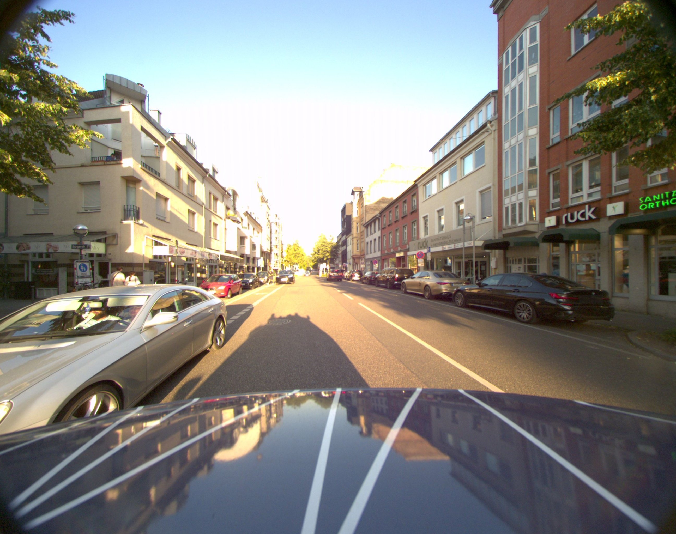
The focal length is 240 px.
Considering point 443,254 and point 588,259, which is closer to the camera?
point 588,259

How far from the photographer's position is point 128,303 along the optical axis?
316cm

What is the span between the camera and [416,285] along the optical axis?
1345 cm

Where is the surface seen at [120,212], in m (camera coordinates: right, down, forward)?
(-11.80, -3.09, 12.80)

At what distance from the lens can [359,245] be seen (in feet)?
159

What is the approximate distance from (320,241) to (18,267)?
2185 inches

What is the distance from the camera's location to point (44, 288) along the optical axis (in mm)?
14684

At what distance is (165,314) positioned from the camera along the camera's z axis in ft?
11.2

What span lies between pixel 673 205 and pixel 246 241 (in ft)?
119

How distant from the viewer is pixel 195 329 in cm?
381

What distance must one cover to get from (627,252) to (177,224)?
23.4 meters

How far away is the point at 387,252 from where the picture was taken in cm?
3172

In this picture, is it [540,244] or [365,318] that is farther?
[540,244]

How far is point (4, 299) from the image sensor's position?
44.5ft

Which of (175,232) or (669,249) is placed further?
(175,232)

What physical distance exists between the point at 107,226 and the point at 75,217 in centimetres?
206

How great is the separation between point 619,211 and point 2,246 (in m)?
26.9

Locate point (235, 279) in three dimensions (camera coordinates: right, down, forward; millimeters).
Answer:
(-6721, 651, 15399)

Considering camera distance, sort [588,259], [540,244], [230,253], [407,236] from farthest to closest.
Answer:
1. [230,253]
2. [407,236]
3. [588,259]
4. [540,244]

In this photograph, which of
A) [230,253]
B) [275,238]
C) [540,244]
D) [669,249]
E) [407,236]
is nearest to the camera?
[669,249]

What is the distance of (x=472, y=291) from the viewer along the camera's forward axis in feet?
28.9

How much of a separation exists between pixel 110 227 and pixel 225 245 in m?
14.3

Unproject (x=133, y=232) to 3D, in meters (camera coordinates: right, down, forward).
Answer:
(-11.06, -1.97, 12.79)
